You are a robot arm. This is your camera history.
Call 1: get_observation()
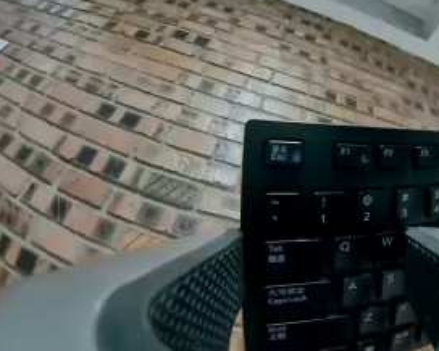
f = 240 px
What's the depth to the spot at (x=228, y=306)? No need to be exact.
9 cm

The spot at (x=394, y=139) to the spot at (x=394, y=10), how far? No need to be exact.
167 cm

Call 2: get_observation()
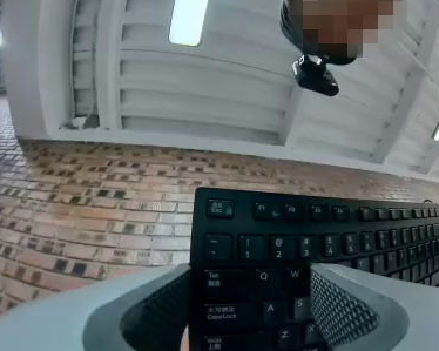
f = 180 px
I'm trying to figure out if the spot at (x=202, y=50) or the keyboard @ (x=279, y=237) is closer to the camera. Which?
The keyboard @ (x=279, y=237)

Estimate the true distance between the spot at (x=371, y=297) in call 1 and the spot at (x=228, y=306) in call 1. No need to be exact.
6 cm

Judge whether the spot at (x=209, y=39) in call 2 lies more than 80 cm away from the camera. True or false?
True

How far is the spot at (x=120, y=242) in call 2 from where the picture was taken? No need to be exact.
56 cm

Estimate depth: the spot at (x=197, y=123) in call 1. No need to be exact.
61 cm

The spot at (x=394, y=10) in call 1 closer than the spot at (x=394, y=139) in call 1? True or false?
False

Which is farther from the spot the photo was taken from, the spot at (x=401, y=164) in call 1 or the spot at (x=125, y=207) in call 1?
The spot at (x=125, y=207) in call 1

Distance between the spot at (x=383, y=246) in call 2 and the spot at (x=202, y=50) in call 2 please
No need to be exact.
155 cm

